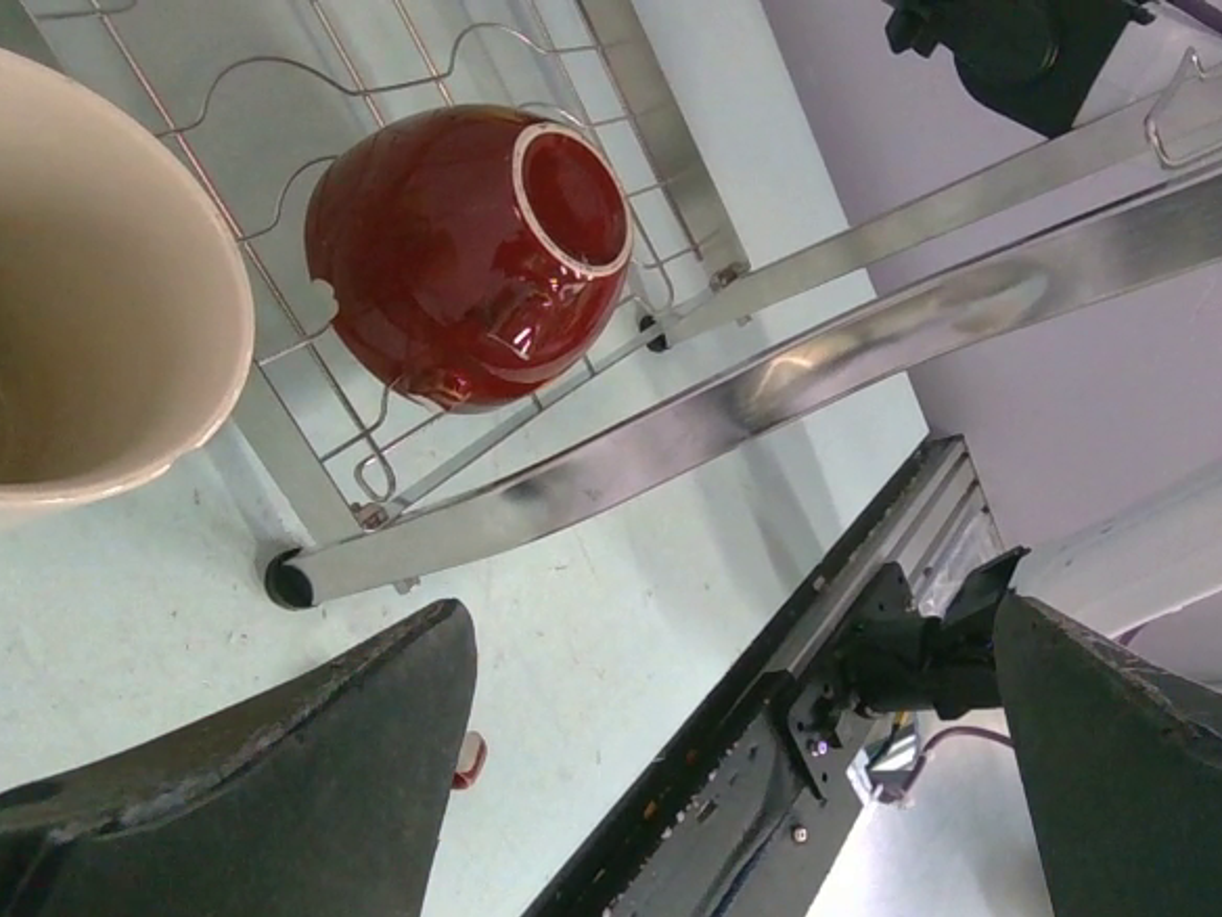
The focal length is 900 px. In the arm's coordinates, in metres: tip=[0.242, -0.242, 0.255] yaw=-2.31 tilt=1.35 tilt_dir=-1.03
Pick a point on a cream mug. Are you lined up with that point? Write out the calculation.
Cream mug: at (49, 287)
Spot straight below the gripper: (160, 714)
Error right in the image: about -0.070 m
Error up in the image: about 0.100 m
Image right, in the arm's axes = (cos(yaw), sin(yaw)) = (cos(-2.31), sin(-2.31)) = (-0.674, -0.739)
Image up, in the arm's axes = (-sin(yaw), cos(yaw)) = (0.739, -0.674)
Move = error right * image right + error up * image up = -0.070 * (-0.674, -0.739) + 0.100 * (0.739, -0.674) = (0.121, -0.016) m
Goal = tip + move = (0.242, -0.242) + (0.121, -0.016) = (0.363, -0.258) m
Length of the move = sqrt(0.121^2 + (-0.016)^2) = 0.122 m
Lined up (within 0.02 m)? 0.122 >= 0.02, so no
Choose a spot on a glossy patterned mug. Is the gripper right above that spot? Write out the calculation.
Glossy patterned mug: at (467, 225)
Spot straight below the gripper: (160, 714)
Error right in the image: about 0.025 m
Error up in the image: about 0.153 m
Image right, in the arm's axes = (cos(yaw), sin(yaw)) = (cos(-2.31), sin(-2.31)) = (-0.674, -0.739)
Image up, in the arm's axes = (-sin(yaw), cos(yaw)) = (0.739, -0.674)
Move = error right * image right + error up * image up = 0.025 * (-0.674, -0.739) + 0.153 * (0.739, -0.674) = (0.096, -0.122) m
Goal = tip + move = (0.242, -0.242) + (0.096, -0.122) = (0.338, -0.364) m
Length of the move = sqrt(0.096^2 + (-0.122)^2) = 0.155 m
Lined up (within 0.02 m)? 0.155 >= 0.02, so no
